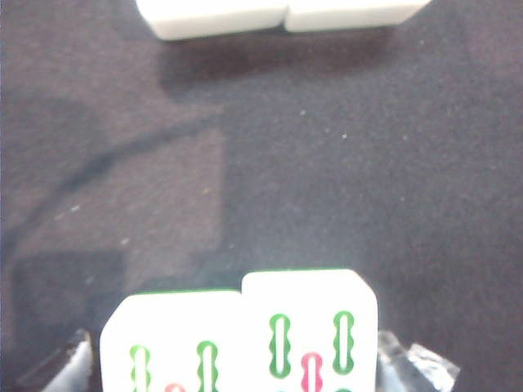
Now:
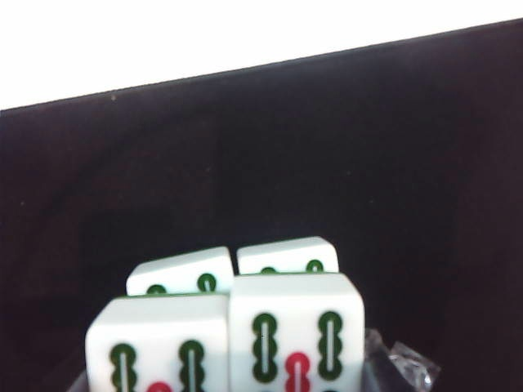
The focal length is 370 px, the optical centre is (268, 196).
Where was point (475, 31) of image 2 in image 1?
out of view
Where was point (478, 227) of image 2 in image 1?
out of view
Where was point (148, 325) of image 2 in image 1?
moved
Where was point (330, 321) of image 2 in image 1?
moved
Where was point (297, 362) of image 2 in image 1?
moved
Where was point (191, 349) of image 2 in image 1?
moved
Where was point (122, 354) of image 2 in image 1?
moved
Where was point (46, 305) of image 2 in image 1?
out of view
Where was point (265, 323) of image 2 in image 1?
moved
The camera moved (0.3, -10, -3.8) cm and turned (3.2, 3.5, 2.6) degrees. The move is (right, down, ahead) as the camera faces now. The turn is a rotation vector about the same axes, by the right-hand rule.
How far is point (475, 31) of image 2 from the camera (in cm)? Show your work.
Same point in image 1: out of view, so can't triangulate
Depth by eye ~ 14.9 cm
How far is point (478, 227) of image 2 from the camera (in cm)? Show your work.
Same point in image 1: out of view, so can't triangulate
Depth by eye ~ 15.4 cm
